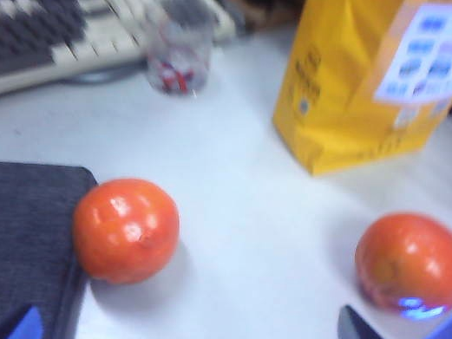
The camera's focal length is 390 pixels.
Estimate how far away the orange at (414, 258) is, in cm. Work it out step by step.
Actual size ≈ 7.3 cm
Endpoints: (395, 312), (429, 217)
Size in the image = sqrt((429 - 395)^2 + (312 - 217)^2) = 101 px
Distance = focal length * actual size / size in the image = 390 * 7.3 / 101 = 28.2 cm
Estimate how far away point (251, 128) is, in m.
0.45
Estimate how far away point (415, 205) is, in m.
0.39
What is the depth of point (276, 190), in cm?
38.9
